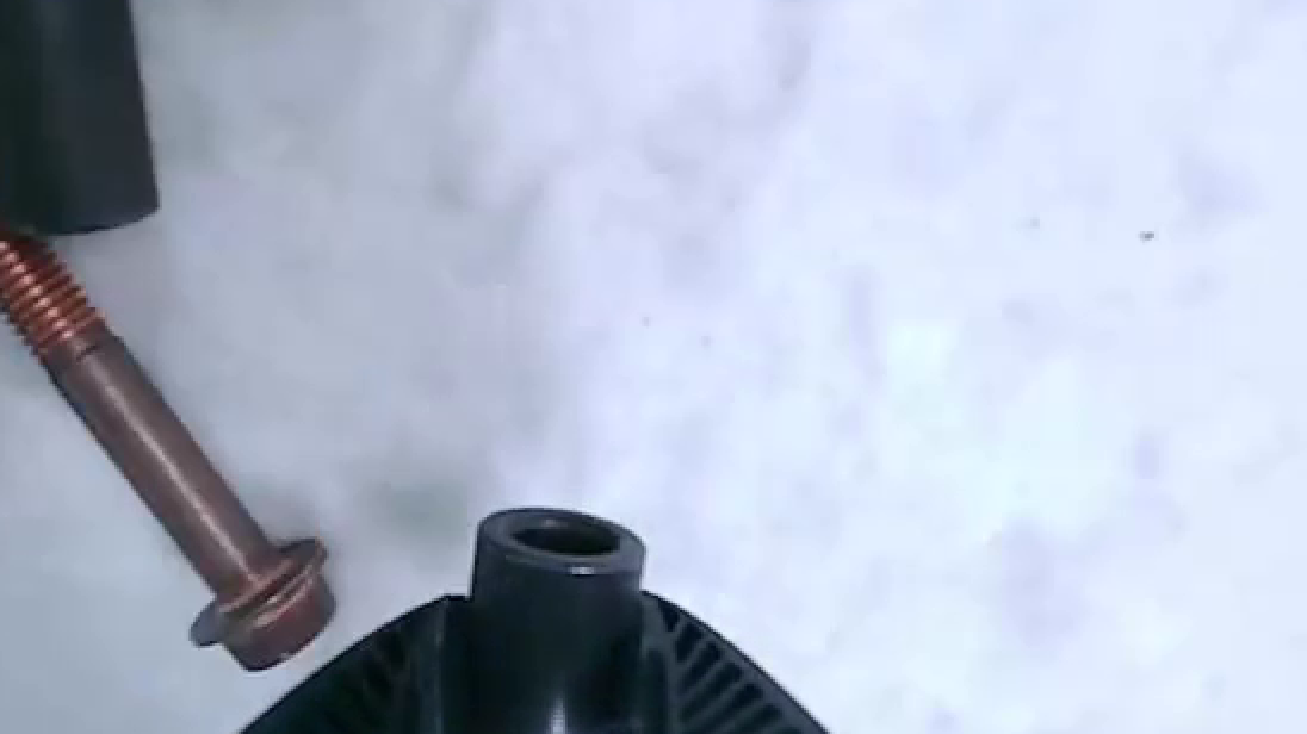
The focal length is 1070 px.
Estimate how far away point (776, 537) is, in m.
0.145
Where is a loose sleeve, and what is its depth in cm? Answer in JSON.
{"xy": [39, 63], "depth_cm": 10.5}
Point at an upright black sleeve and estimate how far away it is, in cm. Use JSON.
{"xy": [549, 670], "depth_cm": 11.6}
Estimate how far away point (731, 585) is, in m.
0.148
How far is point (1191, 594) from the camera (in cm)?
14.8
